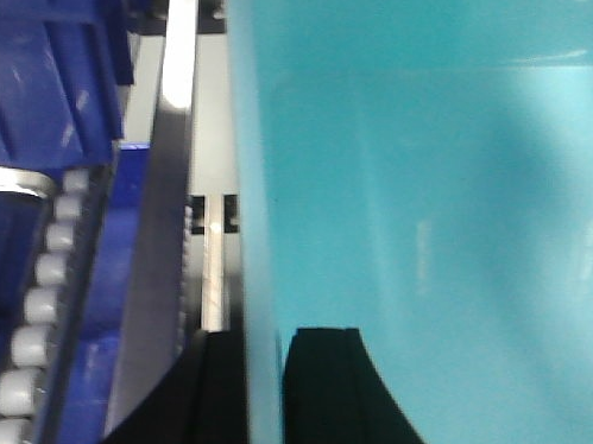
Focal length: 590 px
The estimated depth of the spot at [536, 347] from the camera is 22 cm.
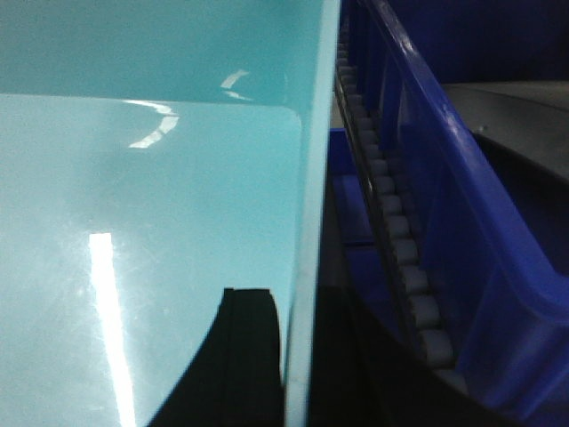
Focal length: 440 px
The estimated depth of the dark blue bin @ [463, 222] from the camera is 32 cm.
